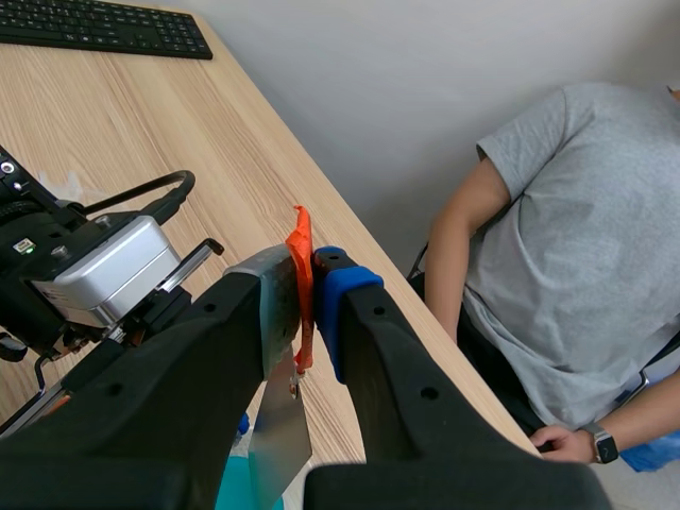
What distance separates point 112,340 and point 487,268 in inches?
26.66

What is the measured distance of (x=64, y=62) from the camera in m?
0.558

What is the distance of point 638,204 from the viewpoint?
0.650 metres

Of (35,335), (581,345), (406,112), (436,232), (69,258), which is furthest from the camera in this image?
(406,112)

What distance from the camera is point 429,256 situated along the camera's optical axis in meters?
0.793

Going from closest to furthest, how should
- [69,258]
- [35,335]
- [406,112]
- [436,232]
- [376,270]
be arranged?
[69,258] < [35,335] < [376,270] < [436,232] < [406,112]

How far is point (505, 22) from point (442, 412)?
854mm

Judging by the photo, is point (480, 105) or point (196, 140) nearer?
point (196, 140)

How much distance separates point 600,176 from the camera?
2.188 ft

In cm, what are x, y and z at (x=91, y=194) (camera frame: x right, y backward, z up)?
(-27.9, -45.2, 6.3)

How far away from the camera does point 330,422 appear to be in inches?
15.83

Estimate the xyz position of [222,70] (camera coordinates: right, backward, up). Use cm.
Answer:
(-20.9, -69.8, 30.7)

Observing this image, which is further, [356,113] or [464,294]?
[356,113]

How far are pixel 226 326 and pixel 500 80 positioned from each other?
87.7 centimetres

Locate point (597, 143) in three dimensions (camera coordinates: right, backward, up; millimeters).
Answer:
(413, -677, 179)

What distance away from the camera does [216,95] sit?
65.1 cm

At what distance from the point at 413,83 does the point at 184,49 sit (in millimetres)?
434

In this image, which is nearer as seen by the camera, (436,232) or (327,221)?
(327,221)

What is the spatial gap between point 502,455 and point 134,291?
15.8 cm

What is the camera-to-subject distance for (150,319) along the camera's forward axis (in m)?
0.220

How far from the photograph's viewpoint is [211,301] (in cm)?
9.0

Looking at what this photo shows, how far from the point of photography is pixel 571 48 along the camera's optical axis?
0.762m

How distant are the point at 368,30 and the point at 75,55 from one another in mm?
485
